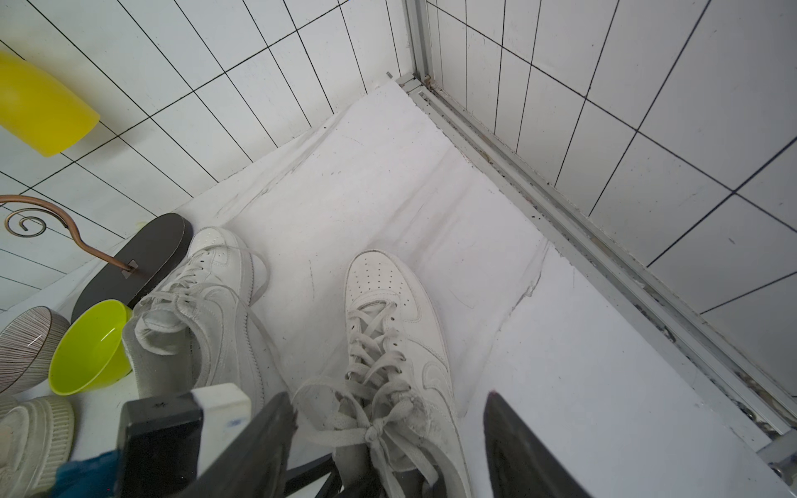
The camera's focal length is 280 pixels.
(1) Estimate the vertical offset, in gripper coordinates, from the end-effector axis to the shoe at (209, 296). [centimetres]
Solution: down 10.5
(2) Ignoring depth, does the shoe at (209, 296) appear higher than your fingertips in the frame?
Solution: yes
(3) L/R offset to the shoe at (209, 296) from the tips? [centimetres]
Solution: left 21.3
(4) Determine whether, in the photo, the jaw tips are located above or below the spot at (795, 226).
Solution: below
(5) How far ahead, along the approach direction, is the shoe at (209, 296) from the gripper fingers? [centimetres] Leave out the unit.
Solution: 20.7
